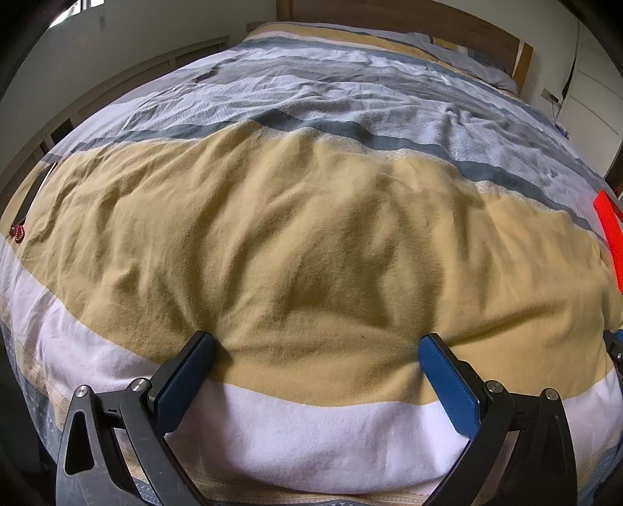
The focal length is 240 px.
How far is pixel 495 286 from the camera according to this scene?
0.090 meters

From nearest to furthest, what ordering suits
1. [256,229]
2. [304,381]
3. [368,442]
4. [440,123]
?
[368,442] < [304,381] < [256,229] < [440,123]

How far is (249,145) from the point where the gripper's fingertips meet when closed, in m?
0.130

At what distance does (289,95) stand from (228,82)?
160 mm

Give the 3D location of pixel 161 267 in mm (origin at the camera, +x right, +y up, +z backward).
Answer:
(-78, -1, -103)

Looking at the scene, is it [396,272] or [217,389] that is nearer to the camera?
[217,389]

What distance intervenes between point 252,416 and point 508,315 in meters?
0.115

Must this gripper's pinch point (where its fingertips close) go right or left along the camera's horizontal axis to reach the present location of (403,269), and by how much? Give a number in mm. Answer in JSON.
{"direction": "right", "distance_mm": 39}

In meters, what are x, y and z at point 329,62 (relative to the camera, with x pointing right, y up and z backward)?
(0.029, 0.446, -0.386)

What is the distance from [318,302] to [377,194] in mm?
66

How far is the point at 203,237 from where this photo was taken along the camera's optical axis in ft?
0.366

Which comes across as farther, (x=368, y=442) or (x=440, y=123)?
(x=440, y=123)

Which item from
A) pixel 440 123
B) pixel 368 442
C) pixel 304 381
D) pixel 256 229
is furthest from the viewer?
pixel 440 123

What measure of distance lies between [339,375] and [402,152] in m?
0.161

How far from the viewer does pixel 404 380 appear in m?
0.080

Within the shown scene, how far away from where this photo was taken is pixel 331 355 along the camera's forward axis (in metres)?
0.087

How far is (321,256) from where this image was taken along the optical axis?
0.344 feet

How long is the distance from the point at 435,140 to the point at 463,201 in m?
0.090

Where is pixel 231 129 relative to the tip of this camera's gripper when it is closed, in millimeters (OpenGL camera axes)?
(-65, 139, -24)

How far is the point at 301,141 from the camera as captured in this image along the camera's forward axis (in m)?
0.154

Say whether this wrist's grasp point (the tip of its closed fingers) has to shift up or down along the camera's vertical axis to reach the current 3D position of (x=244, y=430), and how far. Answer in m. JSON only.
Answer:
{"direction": "down", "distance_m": 0.025}

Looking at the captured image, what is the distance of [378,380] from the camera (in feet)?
0.263

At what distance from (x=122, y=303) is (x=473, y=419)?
158 mm

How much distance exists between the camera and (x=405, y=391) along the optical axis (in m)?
0.076

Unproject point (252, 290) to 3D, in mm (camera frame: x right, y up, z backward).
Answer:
(-27, -11, -99)

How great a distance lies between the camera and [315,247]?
10.6 centimetres

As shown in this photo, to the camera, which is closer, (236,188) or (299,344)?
(299,344)
